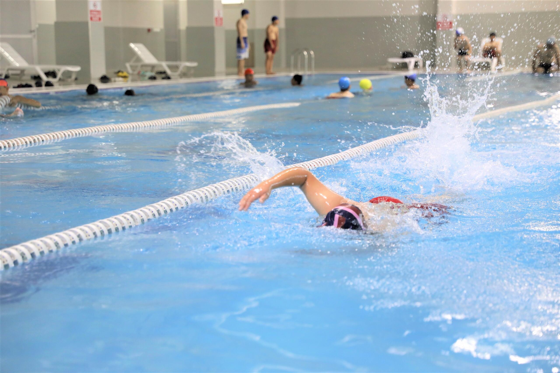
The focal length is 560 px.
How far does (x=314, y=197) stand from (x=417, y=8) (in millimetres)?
18221

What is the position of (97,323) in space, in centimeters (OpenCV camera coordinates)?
(-75, 57, 230)

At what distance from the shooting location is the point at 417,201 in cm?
376

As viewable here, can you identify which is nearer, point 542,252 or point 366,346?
point 366,346

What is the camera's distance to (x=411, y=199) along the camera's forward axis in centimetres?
383

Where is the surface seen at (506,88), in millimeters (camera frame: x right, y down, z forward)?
(5189, -2255, 12781)

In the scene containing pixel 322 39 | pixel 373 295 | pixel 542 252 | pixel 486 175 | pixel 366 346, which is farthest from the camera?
pixel 322 39

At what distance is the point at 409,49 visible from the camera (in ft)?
67.1

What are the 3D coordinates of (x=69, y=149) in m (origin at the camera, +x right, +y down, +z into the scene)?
(-2.31, -0.41, 6.13)

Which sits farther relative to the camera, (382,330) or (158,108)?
(158,108)

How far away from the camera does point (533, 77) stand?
1450 cm

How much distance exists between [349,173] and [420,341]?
118 inches

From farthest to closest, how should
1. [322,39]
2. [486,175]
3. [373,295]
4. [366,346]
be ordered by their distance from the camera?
1. [322,39]
2. [486,175]
3. [373,295]
4. [366,346]

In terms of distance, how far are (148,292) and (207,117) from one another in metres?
6.29

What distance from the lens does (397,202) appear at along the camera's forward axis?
3262 mm

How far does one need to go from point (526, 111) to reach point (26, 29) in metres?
11.8

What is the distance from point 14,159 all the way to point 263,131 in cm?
312

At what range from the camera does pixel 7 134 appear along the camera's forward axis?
681 centimetres

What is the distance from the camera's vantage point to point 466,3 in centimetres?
1916

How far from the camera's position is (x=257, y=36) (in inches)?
829

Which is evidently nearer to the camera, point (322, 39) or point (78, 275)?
point (78, 275)

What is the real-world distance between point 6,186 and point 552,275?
12.9 ft

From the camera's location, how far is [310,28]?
71.3 ft
